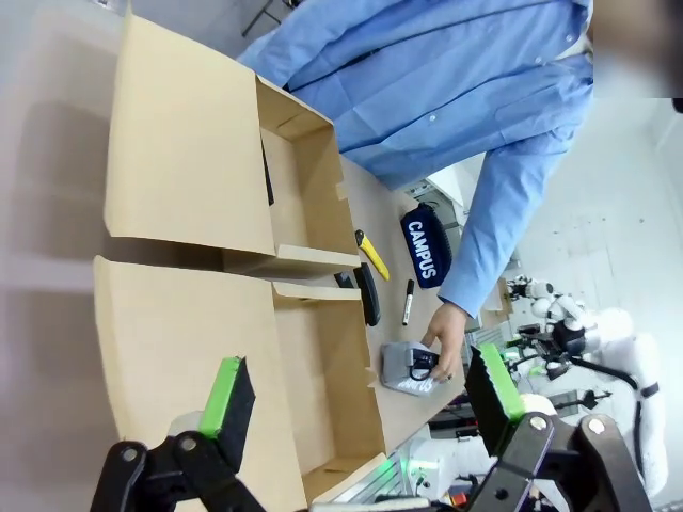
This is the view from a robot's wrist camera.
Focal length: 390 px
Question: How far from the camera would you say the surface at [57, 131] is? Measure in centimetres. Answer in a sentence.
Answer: The surface at [57, 131] sits 28.9 cm from the camera.

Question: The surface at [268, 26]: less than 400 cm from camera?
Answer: Yes

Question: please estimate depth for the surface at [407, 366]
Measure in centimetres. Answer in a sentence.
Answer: The depth of the surface at [407, 366] is 67.2 cm.

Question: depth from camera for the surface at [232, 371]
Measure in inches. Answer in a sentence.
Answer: The z-distance from the camera to the surface at [232, 371] is 4.9 in.

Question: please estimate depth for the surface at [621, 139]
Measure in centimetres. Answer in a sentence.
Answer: The surface at [621, 139] has a depth from the camera of 272.5 cm.

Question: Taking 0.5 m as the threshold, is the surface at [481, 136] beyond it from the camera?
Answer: Yes

